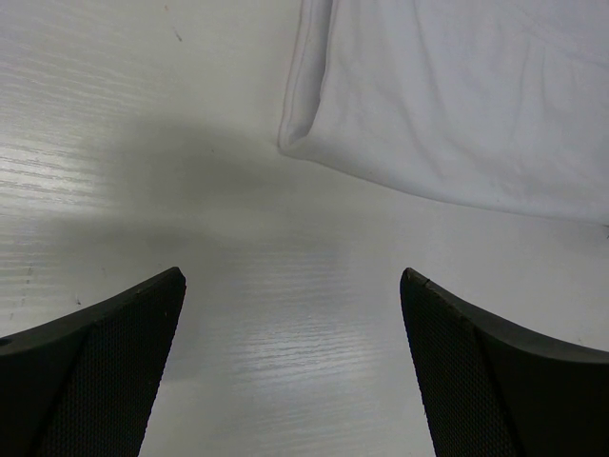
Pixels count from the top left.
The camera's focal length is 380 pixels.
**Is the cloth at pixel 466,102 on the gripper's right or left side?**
Right

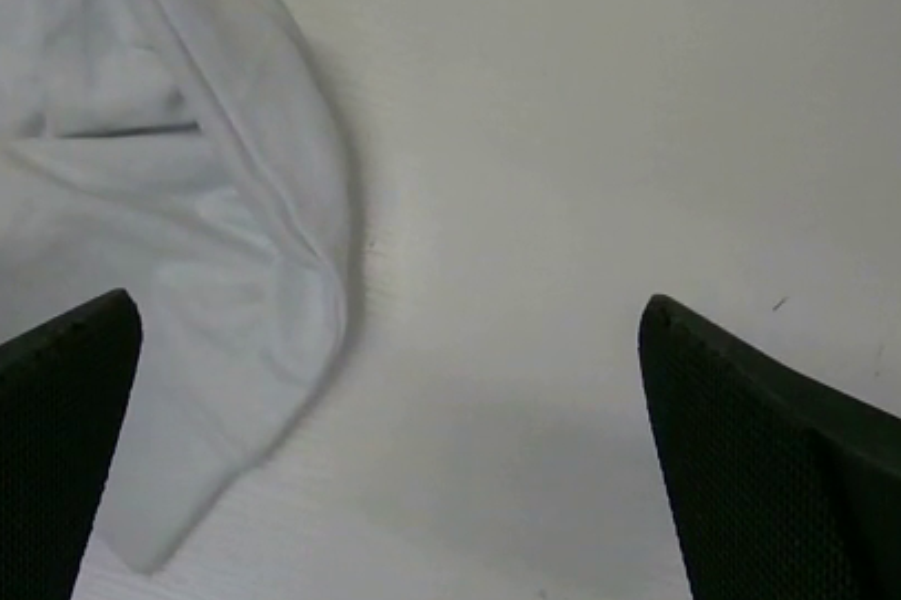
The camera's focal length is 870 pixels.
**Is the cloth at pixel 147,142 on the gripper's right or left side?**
Left

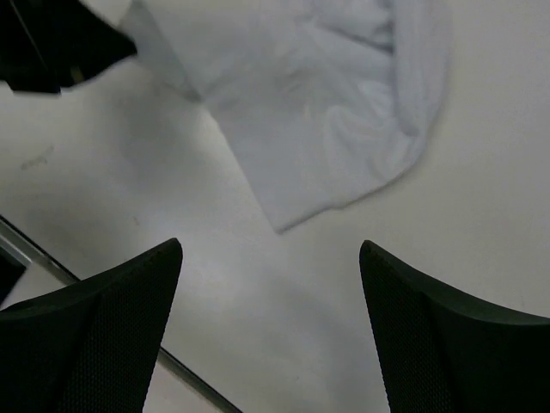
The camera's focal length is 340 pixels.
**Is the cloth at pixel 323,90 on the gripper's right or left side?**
Right

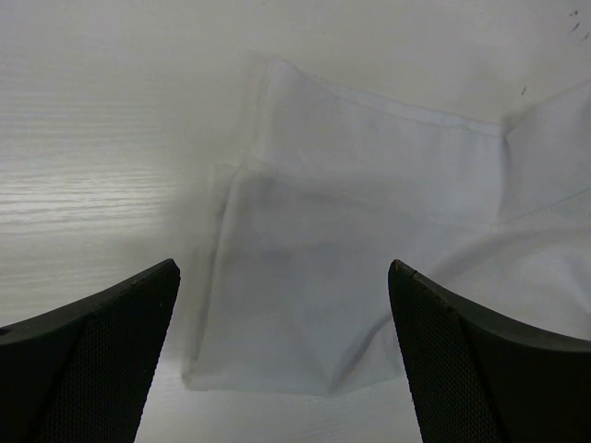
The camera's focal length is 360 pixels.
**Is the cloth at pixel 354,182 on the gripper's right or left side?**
Right

